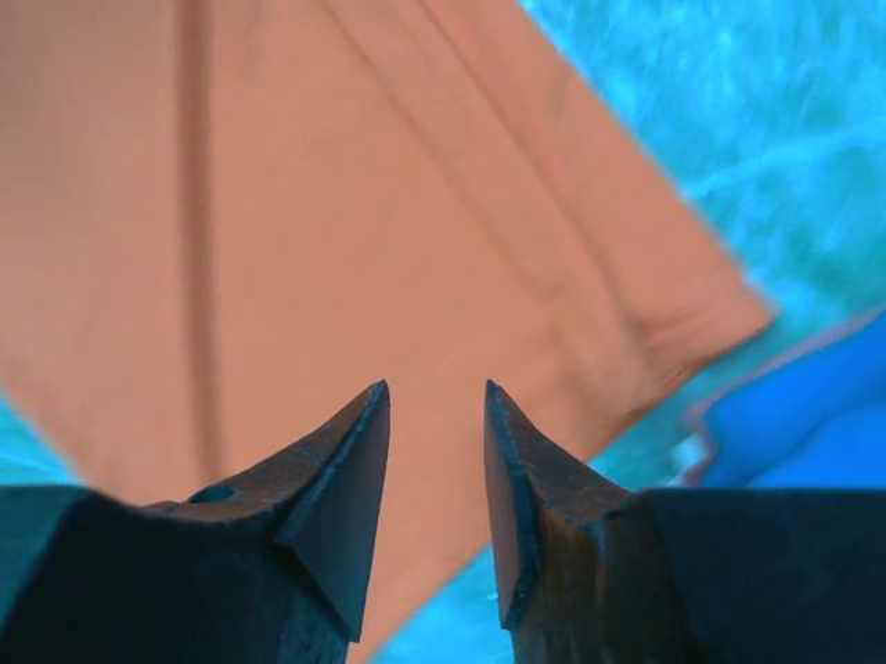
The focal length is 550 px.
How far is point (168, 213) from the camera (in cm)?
27.9
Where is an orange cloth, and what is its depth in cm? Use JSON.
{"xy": [299, 201], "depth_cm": 26.9}
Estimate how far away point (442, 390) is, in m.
0.269
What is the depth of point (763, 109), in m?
0.238
